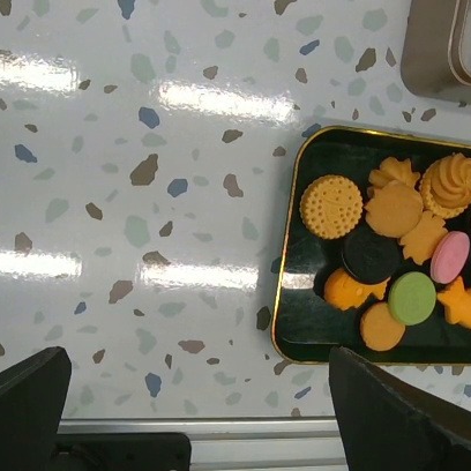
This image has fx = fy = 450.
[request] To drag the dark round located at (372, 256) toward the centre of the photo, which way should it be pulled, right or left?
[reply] Left
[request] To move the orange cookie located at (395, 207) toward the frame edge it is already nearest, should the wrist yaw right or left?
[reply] Left
